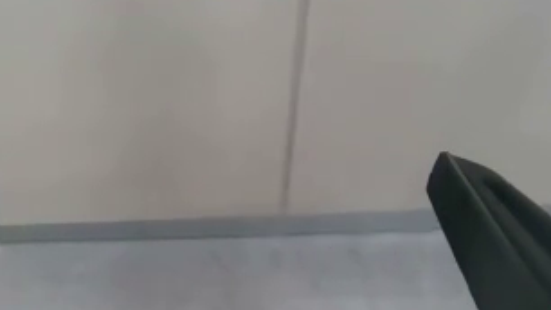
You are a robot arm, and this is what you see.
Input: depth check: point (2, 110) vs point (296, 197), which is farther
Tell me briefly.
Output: I think point (296, 197).
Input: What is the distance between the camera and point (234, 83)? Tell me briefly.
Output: It's roughly 24.4 inches from the lens.
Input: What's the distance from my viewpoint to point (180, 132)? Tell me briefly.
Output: About 25.7 inches from the camera.
